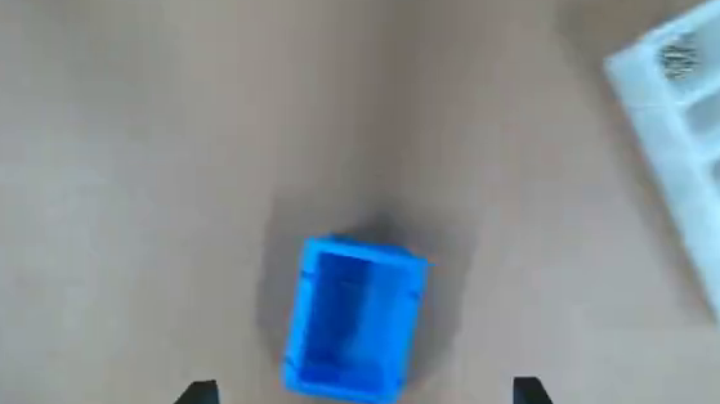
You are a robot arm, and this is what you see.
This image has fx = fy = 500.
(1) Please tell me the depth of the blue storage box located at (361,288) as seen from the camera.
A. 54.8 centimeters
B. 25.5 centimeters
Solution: A
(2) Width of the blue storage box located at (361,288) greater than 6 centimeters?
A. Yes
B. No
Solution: A
